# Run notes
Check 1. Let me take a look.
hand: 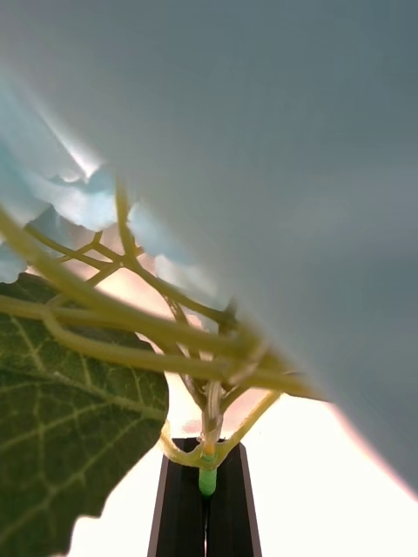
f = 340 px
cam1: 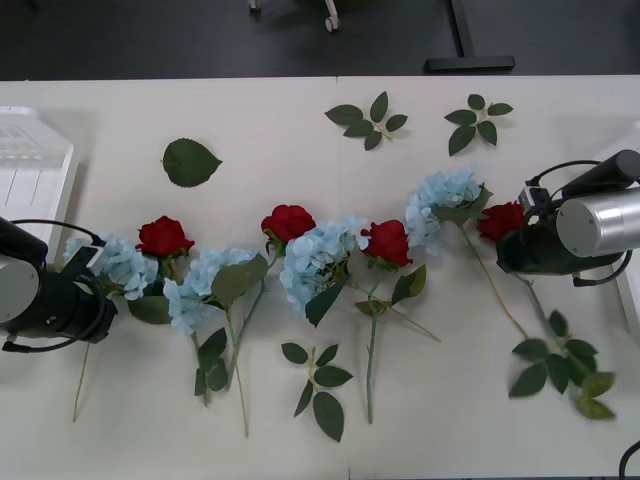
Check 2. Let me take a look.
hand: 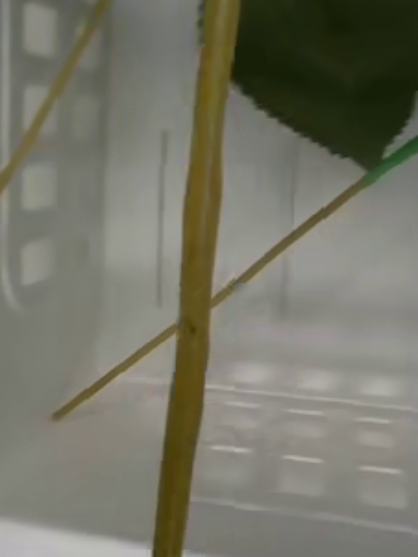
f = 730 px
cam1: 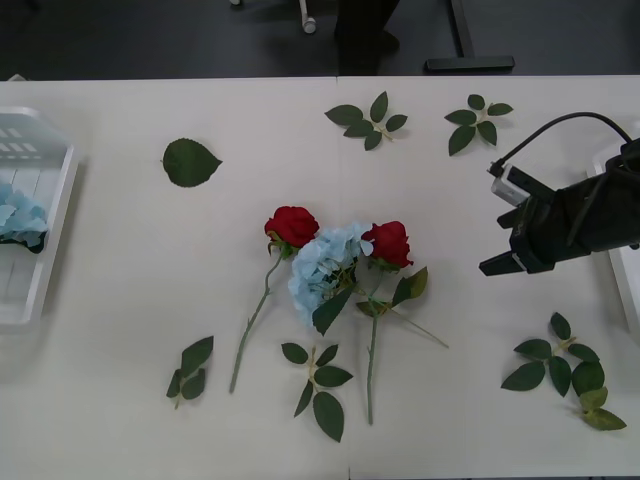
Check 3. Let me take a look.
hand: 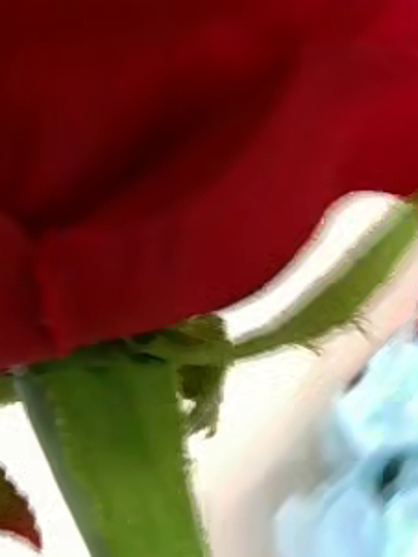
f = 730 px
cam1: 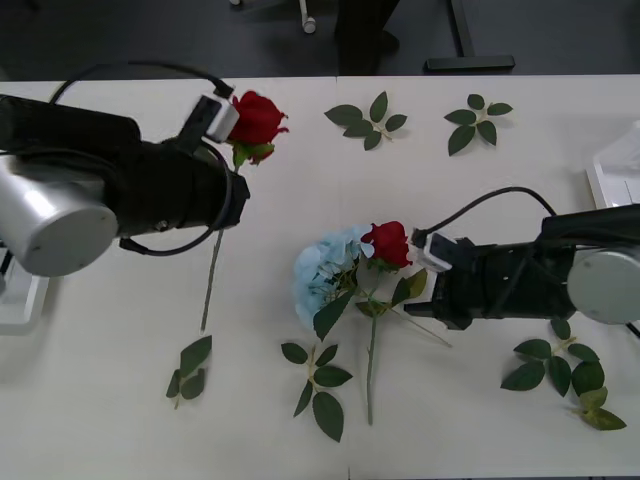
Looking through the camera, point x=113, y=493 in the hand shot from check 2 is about 22.5 centimeters away.
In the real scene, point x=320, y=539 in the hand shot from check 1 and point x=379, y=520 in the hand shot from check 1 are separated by 2.6 centimeters, point to point.
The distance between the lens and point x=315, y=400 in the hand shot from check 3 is 33.0 centimeters.
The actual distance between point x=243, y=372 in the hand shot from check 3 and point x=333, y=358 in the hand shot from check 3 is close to 4.4 centimeters.
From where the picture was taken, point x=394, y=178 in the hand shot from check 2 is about 28.4 centimeters away.
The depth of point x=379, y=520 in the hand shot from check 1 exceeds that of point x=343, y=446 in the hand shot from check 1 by 2.0 centimeters.
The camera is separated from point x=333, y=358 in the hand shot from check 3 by 33.8 centimeters.
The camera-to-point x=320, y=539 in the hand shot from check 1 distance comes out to 14.8 centimeters.
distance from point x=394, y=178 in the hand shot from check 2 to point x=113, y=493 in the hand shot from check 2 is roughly 15.7 centimeters
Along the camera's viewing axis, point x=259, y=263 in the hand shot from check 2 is 29.5 centimeters out.
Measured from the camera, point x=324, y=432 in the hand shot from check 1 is 12.1 centimeters away.
